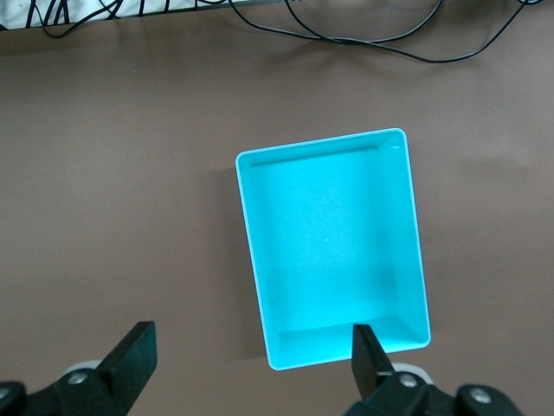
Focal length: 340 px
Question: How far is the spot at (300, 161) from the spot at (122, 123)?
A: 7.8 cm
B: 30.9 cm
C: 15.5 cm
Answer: B

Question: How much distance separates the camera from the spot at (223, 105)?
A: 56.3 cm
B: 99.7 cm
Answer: A

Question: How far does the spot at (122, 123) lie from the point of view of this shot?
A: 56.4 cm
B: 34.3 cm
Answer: A

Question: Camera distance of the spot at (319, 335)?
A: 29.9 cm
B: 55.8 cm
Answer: B

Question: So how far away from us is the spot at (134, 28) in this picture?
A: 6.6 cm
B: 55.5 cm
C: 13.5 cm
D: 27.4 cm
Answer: B

